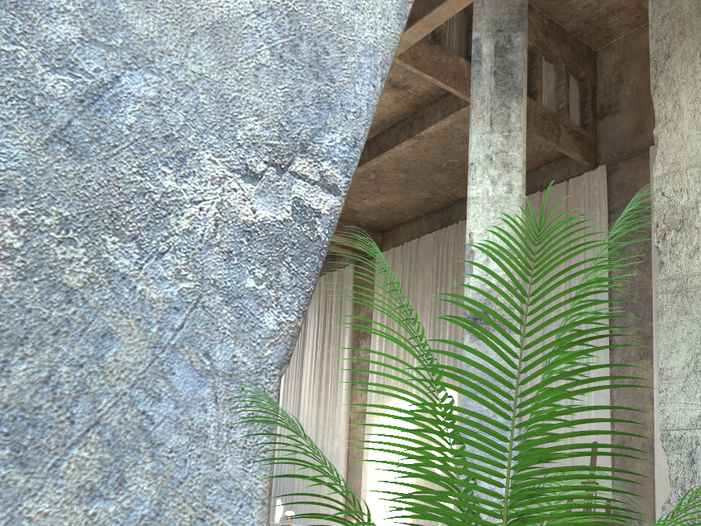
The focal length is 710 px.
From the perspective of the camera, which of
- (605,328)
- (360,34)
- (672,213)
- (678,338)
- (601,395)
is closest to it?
(605,328)

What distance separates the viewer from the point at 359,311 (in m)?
21.0

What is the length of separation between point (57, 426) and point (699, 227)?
3519 millimetres

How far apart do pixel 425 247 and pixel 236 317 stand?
17832mm

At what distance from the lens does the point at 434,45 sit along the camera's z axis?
12902 mm

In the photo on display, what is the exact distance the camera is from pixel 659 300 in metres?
3.79

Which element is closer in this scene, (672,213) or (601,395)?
(672,213)

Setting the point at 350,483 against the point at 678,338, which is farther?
the point at 350,483

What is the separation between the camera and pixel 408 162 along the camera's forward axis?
16.8 meters

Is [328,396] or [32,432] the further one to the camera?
[328,396]

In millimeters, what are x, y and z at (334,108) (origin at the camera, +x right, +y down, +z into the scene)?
(-33, -331, 1595)

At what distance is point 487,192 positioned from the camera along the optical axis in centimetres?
411

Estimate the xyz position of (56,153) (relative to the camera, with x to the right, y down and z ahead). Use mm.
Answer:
(-480, -176, 1208)

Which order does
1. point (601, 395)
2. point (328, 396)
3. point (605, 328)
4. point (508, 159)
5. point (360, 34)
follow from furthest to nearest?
point (328, 396) → point (601, 395) → point (508, 159) → point (360, 34) → point (605, 328)

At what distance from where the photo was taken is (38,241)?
1154 mm

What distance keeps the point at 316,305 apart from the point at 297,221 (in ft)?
70.3

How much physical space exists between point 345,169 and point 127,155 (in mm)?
476

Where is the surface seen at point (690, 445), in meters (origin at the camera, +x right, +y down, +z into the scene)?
(1.71, 0.91, 3.42)

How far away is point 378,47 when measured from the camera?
1.72 meters

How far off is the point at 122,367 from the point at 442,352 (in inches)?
28.8

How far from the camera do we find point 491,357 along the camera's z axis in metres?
3.78

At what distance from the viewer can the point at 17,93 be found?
3.92 ft

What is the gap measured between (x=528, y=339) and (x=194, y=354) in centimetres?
1473
